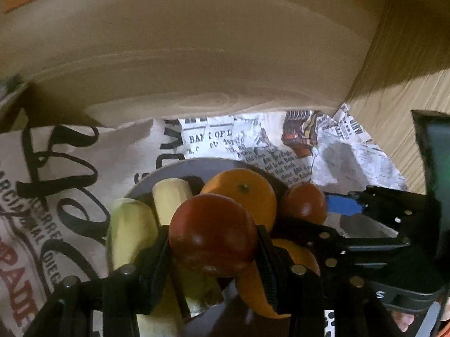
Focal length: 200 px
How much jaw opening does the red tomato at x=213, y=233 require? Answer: 1.7 inches.
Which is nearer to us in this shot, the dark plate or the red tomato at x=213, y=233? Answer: The red tomato.
